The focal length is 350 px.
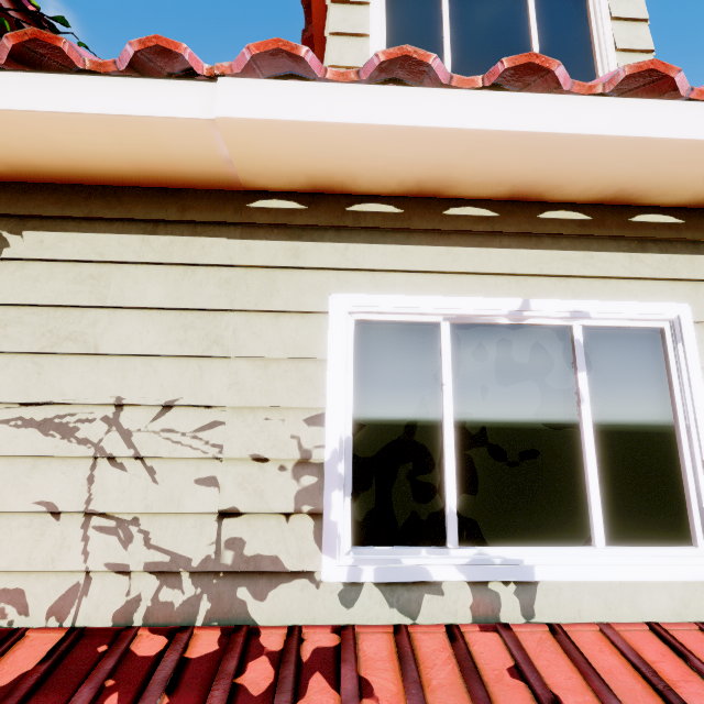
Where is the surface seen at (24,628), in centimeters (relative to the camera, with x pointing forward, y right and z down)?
(153, -142, 120)

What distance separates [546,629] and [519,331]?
1.42 m

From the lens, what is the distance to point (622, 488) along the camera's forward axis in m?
1.82

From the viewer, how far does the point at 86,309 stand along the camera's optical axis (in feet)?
6.00

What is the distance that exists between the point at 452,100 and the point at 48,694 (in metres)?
2.82

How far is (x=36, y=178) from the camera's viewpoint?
6.29 ft

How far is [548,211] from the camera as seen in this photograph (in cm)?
204

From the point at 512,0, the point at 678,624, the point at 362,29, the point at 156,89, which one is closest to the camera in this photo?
the point at 156,89

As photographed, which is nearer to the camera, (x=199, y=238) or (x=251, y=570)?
(x=251, y=570)

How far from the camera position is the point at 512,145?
1639mm

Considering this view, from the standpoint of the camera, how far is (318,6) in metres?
2.88

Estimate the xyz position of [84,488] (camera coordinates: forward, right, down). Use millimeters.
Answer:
(1663, -1266, 647)

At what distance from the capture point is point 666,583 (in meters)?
1.70

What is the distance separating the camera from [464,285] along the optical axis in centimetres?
194

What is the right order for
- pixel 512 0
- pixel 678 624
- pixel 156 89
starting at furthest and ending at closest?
pixel 512 0, pixel 678 624, pixel 156 89

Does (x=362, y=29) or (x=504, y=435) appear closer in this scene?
(x=504, y=435)

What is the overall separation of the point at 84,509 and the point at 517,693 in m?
1.96

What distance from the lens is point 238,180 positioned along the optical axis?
1911mm

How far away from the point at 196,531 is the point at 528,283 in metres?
2.13

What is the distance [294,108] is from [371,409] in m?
1.44

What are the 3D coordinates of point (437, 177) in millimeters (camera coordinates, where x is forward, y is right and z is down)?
(1862, 451, -922)

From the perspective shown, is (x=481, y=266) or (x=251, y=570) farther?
(x=481, y=266)

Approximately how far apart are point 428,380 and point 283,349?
2.58ft
